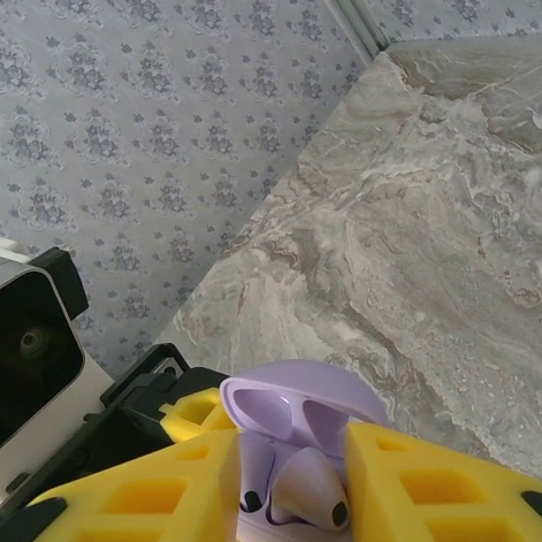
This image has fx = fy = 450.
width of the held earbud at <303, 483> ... 1.4 centimetres.
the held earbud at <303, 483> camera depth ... 8.8 centimetres.
